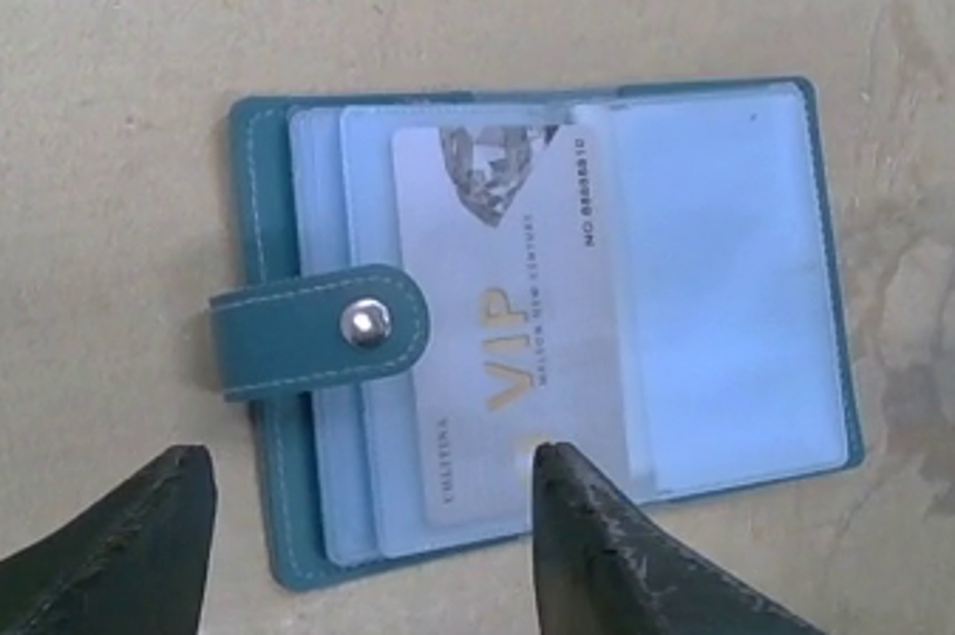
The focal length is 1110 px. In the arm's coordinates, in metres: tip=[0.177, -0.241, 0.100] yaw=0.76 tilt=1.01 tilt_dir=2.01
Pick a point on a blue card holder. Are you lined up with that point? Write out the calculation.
Blue card holder: pixel (281, 347)
Going straight down, the gripper lands at: (194, 446)
Offset right in the picture ≈ 0.010 m
Offset up in the picture ≈ 0.019 m
Picture right, in the arm's axes = (cos(yaw), sin(yaw)) = (cos(0.76), sin(0.76)) = (0.725, 0.689)
Picture up, in the arm's axes = (-sin(yaw), cos(yaw)) = (-0.689, 0.725)
Move = offset right × picture right + offset up × picture up = 0.010 × (0.725, 0.689) + 0.019 × (-0.689, 0.725) = (-0.006, 0.021) m
New position = tip + move = (0.177, -0.241) + (-0.006, 0.021) = (0.171, -0.220) m
Length of the move = √((-0.006)² + 0.021²) = 0.022 m
Lined up (within 0.02 m)? 0.022 ≥ 0.02, so no
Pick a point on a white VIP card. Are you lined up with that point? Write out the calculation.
White VIP card: pixel (508, 219)
Going straight down, the gripper lands at: (194, 446)
Offset right in the picture ≈ 0.066 m
Offset up in the picture ≈ 0.049 m
Picture right, in the arm's axes = (cos(yaw), sin(yaw)) = (cos(0.76), sin(0.76)) = (0.725, 0.689)
Picture up, in the arm's axes = (-sin(yaw), cos(yaw)) = (-0.689, 0.725)
Move = offset right × picture right + offset up × picture up = 0.066 × (0.725, 0.689) + 0.049 × (-0.689, 0.725) = (0.014, 0.081) m
New position = tip + move = (0.177, -0.241) + (0.014, 0.081) = (0.191, -0.160) m
Length of the move = √(0.014² + 0.081²) = 0.082 m
Lined up (within 0.02 m)? 0.082 ≥ 0.02, so no
